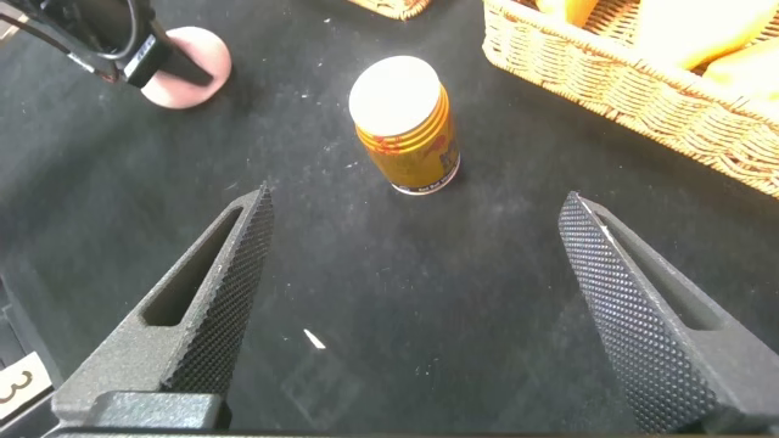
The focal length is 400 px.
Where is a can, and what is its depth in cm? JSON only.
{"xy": [398, 97], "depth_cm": 25.0}
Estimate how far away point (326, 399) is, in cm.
29.2
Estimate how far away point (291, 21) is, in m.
0.43
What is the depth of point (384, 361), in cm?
28.9
